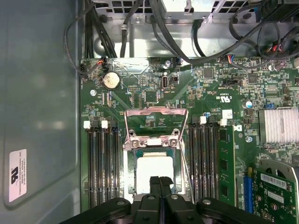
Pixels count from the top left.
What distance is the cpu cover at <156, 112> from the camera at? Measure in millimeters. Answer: 234 mm
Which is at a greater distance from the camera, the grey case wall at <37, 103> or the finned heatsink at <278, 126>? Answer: the finned heatsink
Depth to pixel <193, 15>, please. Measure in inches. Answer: 6.4 in
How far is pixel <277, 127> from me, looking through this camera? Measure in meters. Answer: 0.226 m
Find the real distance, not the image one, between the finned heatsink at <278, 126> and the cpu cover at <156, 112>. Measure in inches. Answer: 5.9 in
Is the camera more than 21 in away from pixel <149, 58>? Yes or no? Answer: no
